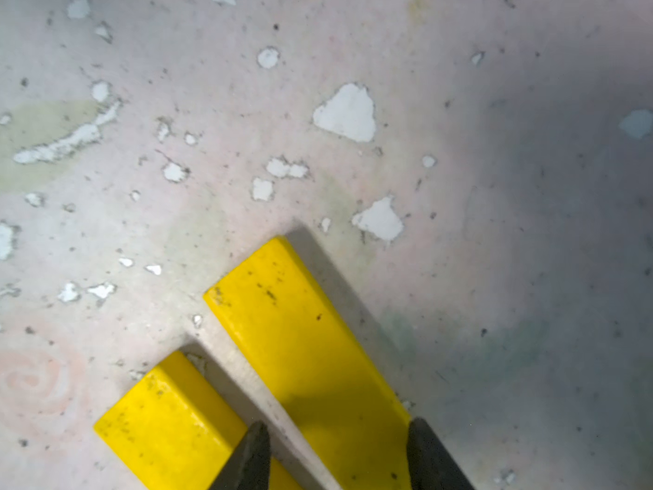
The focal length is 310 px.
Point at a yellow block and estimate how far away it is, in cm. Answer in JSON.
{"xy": [269, 303], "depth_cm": 9.6}
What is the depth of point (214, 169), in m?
0.109
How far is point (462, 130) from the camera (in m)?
0.109
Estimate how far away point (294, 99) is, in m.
0.108
